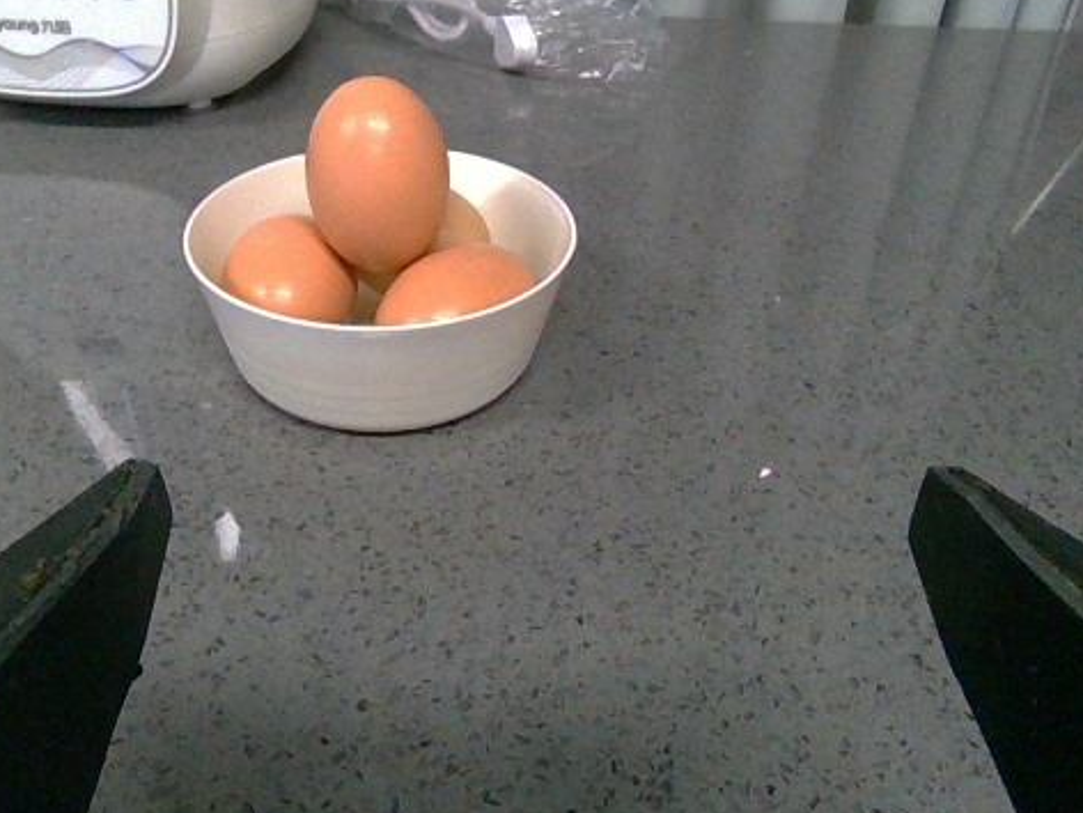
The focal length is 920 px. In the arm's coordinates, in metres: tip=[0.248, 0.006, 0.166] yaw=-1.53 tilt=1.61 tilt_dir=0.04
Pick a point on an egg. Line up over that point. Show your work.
Egg: at (377, 171)
Going straight down, the gripper lands: below the picture
Offset right in the picture: about -0.030 m
Offset up in the picture: about 0.165 m
Picture right, in the arm's axes = (cos(yaw), sin(yaw)) = (cos(-1.53), sin(-1.53)) = (0.041, -0.999)
Picture up, in the arm's axes = (-sin(yaw), cos(yaw)) = (0.999, 0.041)
Move = offset right * picture right + offset up * picture up = -0.030 * (0.041, -0.999) + 0.165 * (0.999, 0.041) = (0.164, 0.037) m
Target = tip + move = (0.248, 0.006) + (0.164, 0.037) = (0.412, 0.043) m
Distance to move = sqrt(0.164^2 + 0.037^2) = 0.168 m
Lined up already (within 0.02 m)? 0.168 >= 0.02, so no
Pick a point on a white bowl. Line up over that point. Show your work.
White bowl: at (384, 377)
Going straight down, the gripper lands: below the picture
Offset right in the picture: about -0.028 m
Offset up in the picture: about 0.126 m
Picture right, in the arm's axes = (cos(yaw), sin(yaw)) = (cos(-1.53), sin(-1.53)) = (0.041, -0.999)
Picture up, in the arm's axes = (-sin(yaw), cos(yaw)) = (0.999, 0.041)
Move = offset right * picture right + offset up * picture up = -0.028 * (0.041, -0.999) + 0.126 * (0.999, 0.041) = (0.125, 0.033) m
Target = tip + move = (0.248, 0.006) + (0.125, 0.033) = (0.373, 0.039) m
Distance to move = sqrt(0.125^2 + 0.033^2) = 0.129 m
Lined up already (within 0.02 m)? 0.129 >= 0.02, so no
